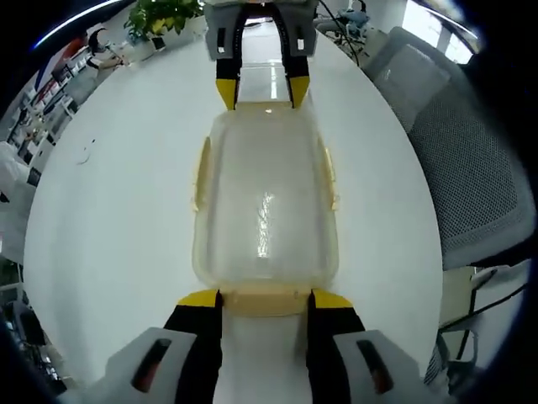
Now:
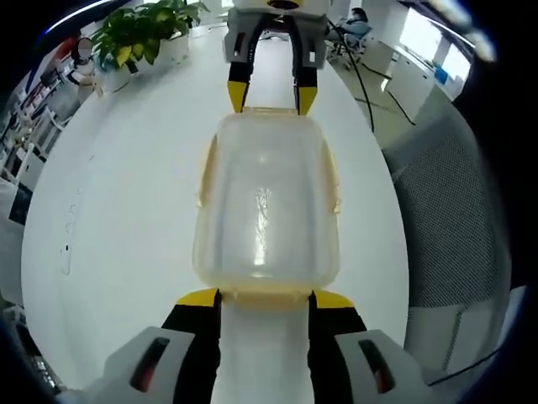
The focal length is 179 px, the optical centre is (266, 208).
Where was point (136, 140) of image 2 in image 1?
[173, 69]
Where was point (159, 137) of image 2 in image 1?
[193, 64]
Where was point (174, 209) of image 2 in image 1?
[206, 83]
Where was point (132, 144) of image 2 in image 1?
[170, 71]
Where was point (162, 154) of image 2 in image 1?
[197, 68]
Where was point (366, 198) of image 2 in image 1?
[348, 80]
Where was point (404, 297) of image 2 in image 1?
[404, 139]
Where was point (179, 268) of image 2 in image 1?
[205, 103]
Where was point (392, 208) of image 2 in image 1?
[372, 89]
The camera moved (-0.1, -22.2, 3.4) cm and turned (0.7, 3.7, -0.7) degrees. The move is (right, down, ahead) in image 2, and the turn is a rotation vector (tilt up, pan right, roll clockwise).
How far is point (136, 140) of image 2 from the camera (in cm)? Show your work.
Match in image 1: (173, 69)
Lens distortion: too large to triangulate
Depth: about 25.9 cm
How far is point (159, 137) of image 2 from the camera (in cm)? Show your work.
Match in image 1: (193, 64)
Lens distortion: too large to triangulate
Depth: about 25.8 cm
